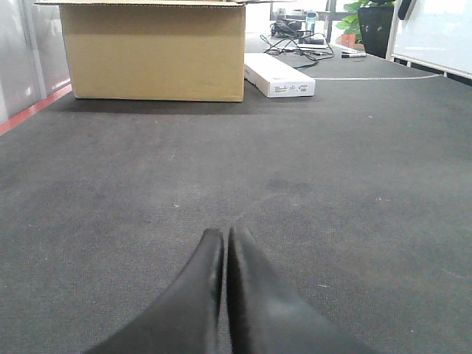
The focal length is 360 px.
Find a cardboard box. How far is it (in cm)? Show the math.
Location: (133, 49)
Endpoints: (66, 47), (244, 52)
Apparent size = sqrt((244 - 66)**2 + (52 - 47)**2) = 178 px
True size ~ 44.5 cm
Distance = focal length * true size / apparent size = 360 * 44.5 / 178 = 90.0 cm
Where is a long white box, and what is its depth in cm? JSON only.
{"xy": [276, 79], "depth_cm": 105.0}
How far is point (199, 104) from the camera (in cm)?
96.0
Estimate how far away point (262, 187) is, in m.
0.529
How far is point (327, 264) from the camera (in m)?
0.377
